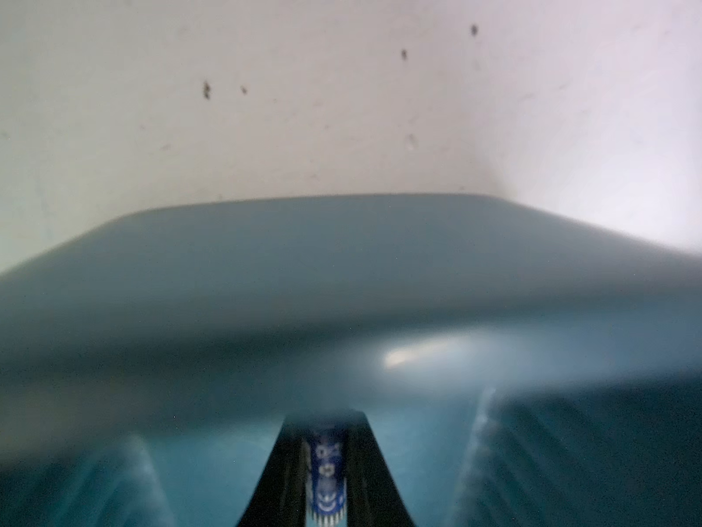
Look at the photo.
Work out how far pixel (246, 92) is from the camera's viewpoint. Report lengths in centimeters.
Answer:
6.6 cm.
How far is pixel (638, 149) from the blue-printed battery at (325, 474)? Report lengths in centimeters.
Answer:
12.5 cm.
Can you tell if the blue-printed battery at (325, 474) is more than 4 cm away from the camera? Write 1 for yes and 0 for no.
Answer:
1
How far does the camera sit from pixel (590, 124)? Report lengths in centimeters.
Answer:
8.5 cm.
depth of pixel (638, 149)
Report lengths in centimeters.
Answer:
9.1 cm.
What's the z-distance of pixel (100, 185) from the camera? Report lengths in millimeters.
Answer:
67 mm.
